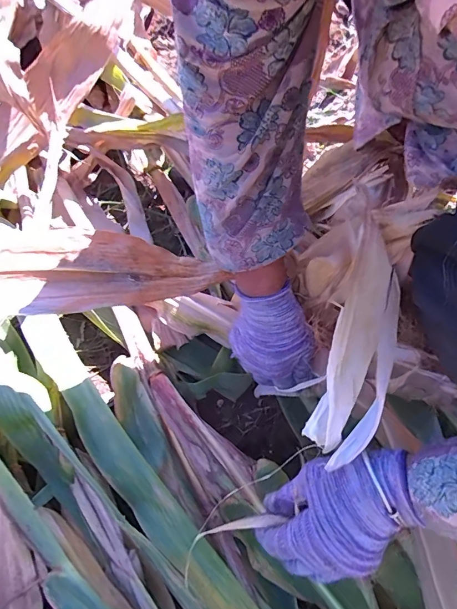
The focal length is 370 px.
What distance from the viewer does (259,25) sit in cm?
22.6

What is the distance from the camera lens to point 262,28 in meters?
0.228

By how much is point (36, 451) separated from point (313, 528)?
314 mm

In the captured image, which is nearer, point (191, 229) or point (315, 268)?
point (315, 268)

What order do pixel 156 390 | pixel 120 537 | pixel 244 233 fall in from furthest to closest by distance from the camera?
pixel 156 390
pixel 120 537
pixel 244 233

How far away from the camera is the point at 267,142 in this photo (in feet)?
0.911

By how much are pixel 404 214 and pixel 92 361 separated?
0.465 m

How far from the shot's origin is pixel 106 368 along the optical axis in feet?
1.852

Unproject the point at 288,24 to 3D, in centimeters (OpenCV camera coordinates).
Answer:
(3.7, -17.2, 22.9)

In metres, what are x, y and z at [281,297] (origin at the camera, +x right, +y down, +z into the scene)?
(0.051, -0.007, 0.359)

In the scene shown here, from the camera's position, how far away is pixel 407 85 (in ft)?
0.808

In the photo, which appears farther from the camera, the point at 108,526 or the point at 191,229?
the point at 191,229

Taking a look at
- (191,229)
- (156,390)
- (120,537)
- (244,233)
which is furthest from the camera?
(191,229)

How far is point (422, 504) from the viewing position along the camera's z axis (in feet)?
0.869

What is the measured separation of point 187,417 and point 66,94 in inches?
19.28

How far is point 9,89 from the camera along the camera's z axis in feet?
1.620

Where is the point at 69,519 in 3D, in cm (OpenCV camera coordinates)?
(-17.6, 23.9, 41.4)

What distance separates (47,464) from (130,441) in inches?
3.61

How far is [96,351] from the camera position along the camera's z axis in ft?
1.879

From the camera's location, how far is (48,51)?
507mm

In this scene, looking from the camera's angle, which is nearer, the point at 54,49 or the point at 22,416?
the point at 22,416

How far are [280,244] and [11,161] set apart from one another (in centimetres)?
45.1

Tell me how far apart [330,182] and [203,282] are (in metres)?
0.201
